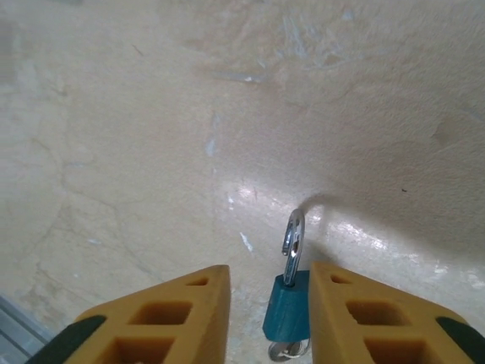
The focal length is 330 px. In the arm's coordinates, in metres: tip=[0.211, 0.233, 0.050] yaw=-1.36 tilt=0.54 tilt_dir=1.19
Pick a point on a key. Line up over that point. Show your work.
Key: at (291, 351)
Spot straight below the gripper: (305, 243)
Gap right in the picture ≈ -0.009 m
Gap up in the picture ≈ -0.054 m
Picture right, in the arm's axes = (cos(yaw), sin(yaw)) = (cos(-1.36), sin(-1.36)) = (0.209, -0.978)
Picture up, in the arm's axes = (-sin(yaw), cos(yaw)) = (0.978, 0.209)
Move = gap right × picture right + gap up × picture up = -0.009 × (0.209, -0.978) + (-0.054) × (0.978, 0.209) = (-0.055, -0.002) m
New position = tip + move = (0.211, 0.233) + (-0.055, -0.002) = (0.156, 0.231) m
Distance to move = √((-0.055)² + (-0.002)²) = 0.055 m
Lined up before moving (within 0.02 m)? 0.055 ≥ 0.02, so no
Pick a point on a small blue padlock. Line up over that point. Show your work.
Small blue padlock: at (290, 311)
Spot straight below the gripper: (305, 243)
Gap right in the picture ≈ -0.002 m
Gap up in the picture ≈ -0.024 m
Picture right, in the arm's axes = (cos(yaw), sin(yaw)) = (cos(-1.36), sin(-1.36)) = (0.209, -0.978)
Picture up, in the arm's axes = (-sin(yaw), cos(yaw)) = (0.978, 0.209)
Move = gap right × picture right + gap up × picture up = -0.002 × (0.209, -0.978) + (-0.024) × (0.978, 0.209) = (-0.024, -0.003) m
New position = tip + move = (0.211, 0.233) + (-0.024, -0.003) = (0.187, 0.230) m
Distance to move = √((-0.024)² + (-0.003)²) = 0.024 m
Lined up before moving (within 0.02 m)? 0.024 ≥ 0.02, so no
